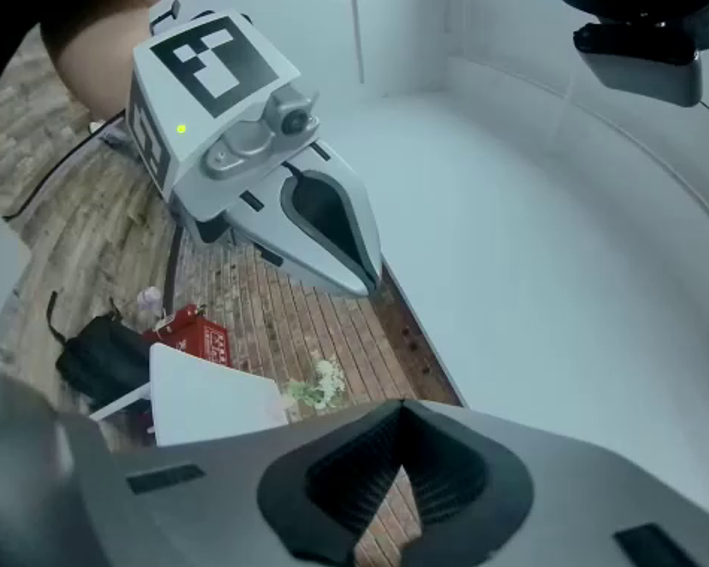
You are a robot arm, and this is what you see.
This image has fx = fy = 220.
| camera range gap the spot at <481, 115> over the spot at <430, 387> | 83.2 cm |
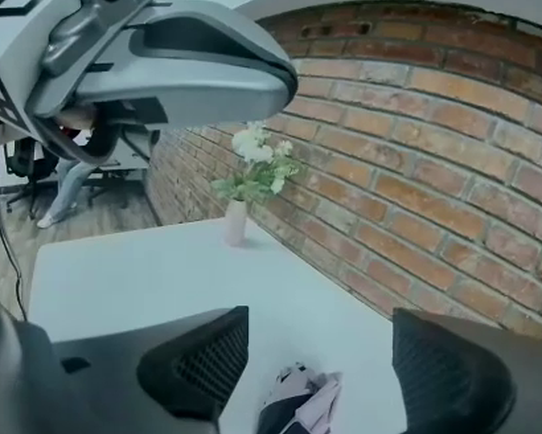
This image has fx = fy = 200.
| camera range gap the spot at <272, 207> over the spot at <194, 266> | 16.8 cm |
